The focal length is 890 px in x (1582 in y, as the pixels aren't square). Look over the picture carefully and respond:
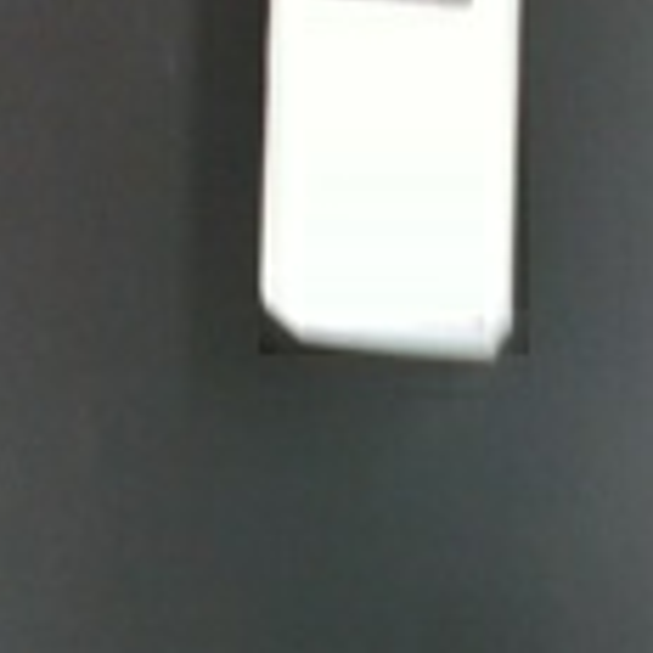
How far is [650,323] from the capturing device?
132mm

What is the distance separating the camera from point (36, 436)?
0.143 meters

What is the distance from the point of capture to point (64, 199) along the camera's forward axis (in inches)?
5.68

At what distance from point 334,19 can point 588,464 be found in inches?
2.19

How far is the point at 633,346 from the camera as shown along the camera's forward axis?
13.2cm

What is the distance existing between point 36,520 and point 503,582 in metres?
0.072

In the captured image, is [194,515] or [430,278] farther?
[194,515]

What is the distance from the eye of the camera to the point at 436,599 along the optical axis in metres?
0.134

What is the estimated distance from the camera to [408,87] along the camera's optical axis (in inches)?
4.25

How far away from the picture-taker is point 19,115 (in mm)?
146

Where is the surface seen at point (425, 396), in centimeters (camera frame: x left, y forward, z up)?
(-1.5, 13.6, -0.6)

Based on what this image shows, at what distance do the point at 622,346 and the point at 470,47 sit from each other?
4.3cm

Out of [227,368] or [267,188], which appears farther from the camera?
[227,368]

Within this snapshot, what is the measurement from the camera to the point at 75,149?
14.4 centimetres

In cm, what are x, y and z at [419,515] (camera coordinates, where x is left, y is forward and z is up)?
(-1.4, 13.5, -1.6)

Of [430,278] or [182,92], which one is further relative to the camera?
[182,92]

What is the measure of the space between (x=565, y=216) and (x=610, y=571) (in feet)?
0.102

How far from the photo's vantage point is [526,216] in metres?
0.135

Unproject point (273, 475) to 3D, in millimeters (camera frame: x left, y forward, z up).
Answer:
(8, 138, -13)
